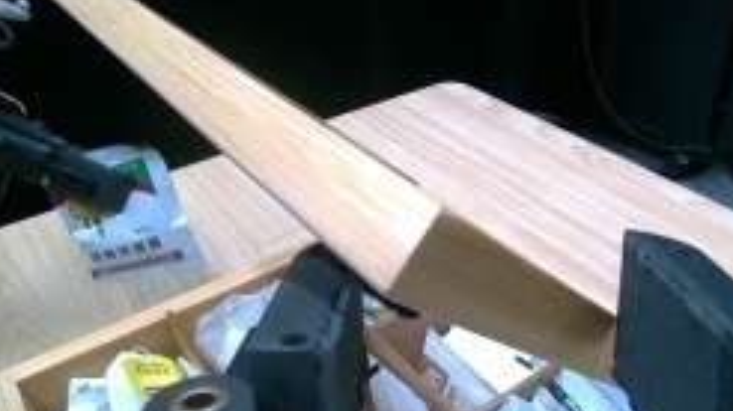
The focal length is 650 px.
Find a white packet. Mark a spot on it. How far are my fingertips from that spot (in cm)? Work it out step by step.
Where the fingertips would meet: pixel (488, 272), depth: about 11.2 cm
White packet: pixel (138, 242), depth: about 38.0 cm
Ahead = object depth - fingertip depth = 38.0 - 11.2 = 26.8 cm
Right of the fingertips: about -18.4 cm
Down from the fingertips: about -0.2 cm
Distance = sqrt(ahead^2 + right^2 + down^2) = sqrt(26.8^2 + (-18.4)^2 + (-0.2)^2) = 32.5 cm
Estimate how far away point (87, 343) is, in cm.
29.4
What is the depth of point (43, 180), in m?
0.350
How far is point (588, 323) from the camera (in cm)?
10.9
